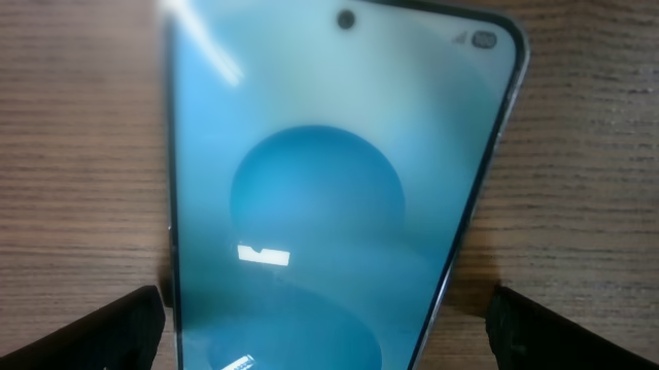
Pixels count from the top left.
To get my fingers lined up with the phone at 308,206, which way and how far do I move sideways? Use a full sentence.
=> The horizontal offset in the image from the tool tip to the phone at 308,206 is 0.4 cm left.
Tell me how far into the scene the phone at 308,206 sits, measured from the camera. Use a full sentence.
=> The phone at 308,206 has a depth from the camera of 8.2 cm.
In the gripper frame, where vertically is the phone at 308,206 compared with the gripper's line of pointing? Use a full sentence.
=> On the wrist cam picture, the phone at 308,206 is away from where the fingers aim, vertically, by 3.2 cm up.
